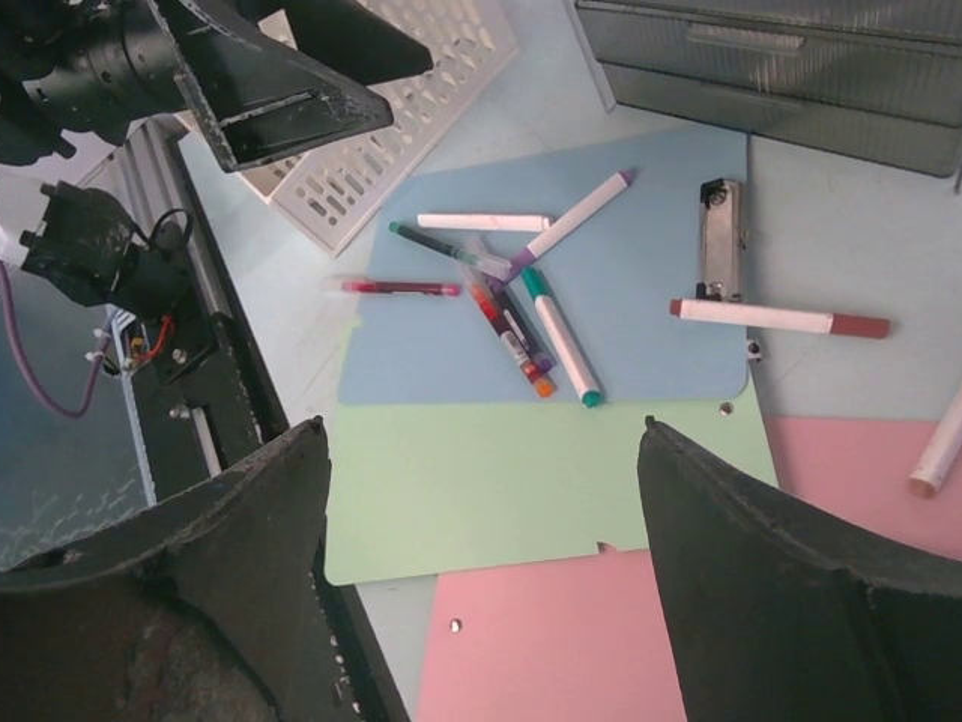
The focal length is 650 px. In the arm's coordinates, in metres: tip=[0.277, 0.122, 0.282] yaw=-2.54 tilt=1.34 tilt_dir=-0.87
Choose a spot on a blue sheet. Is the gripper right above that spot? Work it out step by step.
Blue sheet: pixel (429, 357)
Where the gripper would land: (670, 566)
Gap right in the picture: about -0.163 m
Gap up in the picture: about 0.163 m
Picture right, in the arm's axes = (cos(yaw), sin(yaw)) = (cos(-2.54), sin(-2.54)) = (-0.824, -0.566)
Picture up, in the arm's axes = (-sin(yaw), cos(yaw)) = (0.566, -0.824)
Move = gap right * picture right + gap up * picture up = -0.163 * (-0.824, -0.566) + 0.163 * (0.566, -0.824) = (0.227, -0.042) m
Target = tip + move = (0.277, 0.122) + (0.227, -0.042) = (0.504, 0.080) m
Length of the move = sqrt(0.227^2 + (-0.042)^2) = 0.231 m
Lined up (within 0.02 m)? 0.231 >= 0.02, so no
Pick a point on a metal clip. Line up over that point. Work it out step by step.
Metal clip: pixel (720, 191)
Where the gripper would land: (670, 566)
Gap right in the picture: about 0.063 m
Gap up in the picture: about 0.239 m
Picture right, in the arm's axes = (cos(yaw), sin(yaw)) = (cos(-2.54), sin(-2.54)) = (-0.824, -0.566)
Picture up, in the arm's axes = (-sin(yaw), cos(yaw)) = (0.566, -0.824)
Move = gap right * picture right + gap up * picture up = 0.063 * (-0.824, -0.566) + 0.239 * (0.566, -0.824) = (0.083, -0.233) m
Target = tip + move = (0.277, 0.122) + (0.083, -0.233) = (0.360, -0.111) m
Length of the move = sqrt(0.083^2 + (-0.233)^2) = 0.247 m
Already lined up (within 0.02 m)? 0.247 >= 0.02, so no
